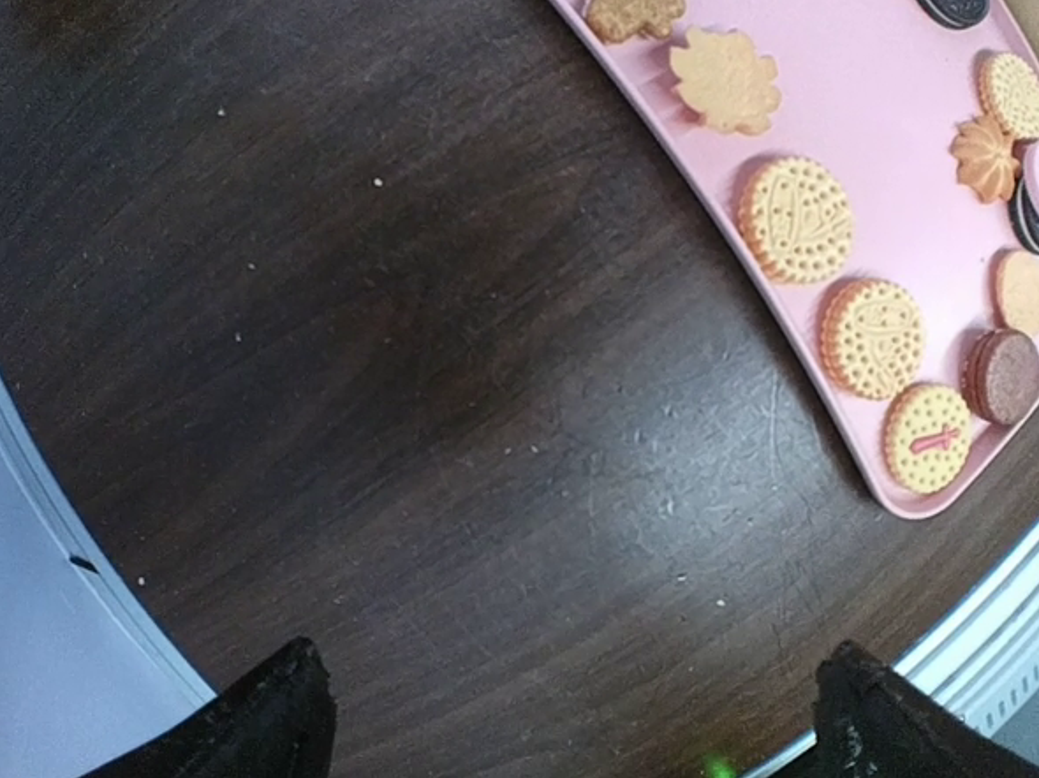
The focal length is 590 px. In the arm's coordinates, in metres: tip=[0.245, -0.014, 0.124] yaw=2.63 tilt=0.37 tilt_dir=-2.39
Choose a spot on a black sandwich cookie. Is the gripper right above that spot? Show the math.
Black sandwich cookie: at (1036, 234)
Where the gripper would land: (536, 500)
Gap right in the picture ≈ 0.235 m
Gap up in the picture ≈ 0.114 m
Picture right, in the arm's axes = (cos(yaw), sin(yaw)) = (cos(2.63), sin(2.63)) = (-0.872, 0.490)
Picture up, in the arm's axes = (-sin(yaw), cos(yaw)) = (-0.490, -0.872)
Move = gap right * picture right + gap up * picture up = 0.235 * (-0.872, 0.490) + 0.114 * (-0.490, -0.872) = (-0.261, 0.016) m
Target = tip + move = (0.245, -0.014) + (-0.261, 0.016) = (-0.016, 0.002) m
Distance to move = sqrt((-0.261)^2 + 0.016^2) = 0.261 m
Lined up (within 0.02 m)? 0.261 >= 0.02, so no
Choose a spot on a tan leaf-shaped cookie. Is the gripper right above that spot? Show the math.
Tan leaf-shaped cookie: at (726, 87)
Where the gripper would land: (536, 500)
Gap right in the picture ≈ 0.065 m
Gap up in the picture ≈ 0.150 m
Picture right, in the arm's axes = (cos(yaw), sin(yaw)) = (cos(2.63), sin(2.63)) = (-0.872, 0.490)
Picture up, in the arm's axes = (-sin(yaw), cos(yaw)) = (-0.490, -0.872)
Move = gap right * picture right + gap up * picture up = 0.065 * (-0.872, 0.490) + 0.150 * (-0.490, -0.872) = (-0.130, -0.099) m
Target = tip + move = (0.245, -0.014) + (-0.130, -0.099) = (0.115, -0.113) m
Distance to move = sqrt((-0.130)^2 + (-0.099)^2) = 0.163 m
Lined up (within 0.02 m)? 0.163 >= 0.02, so no
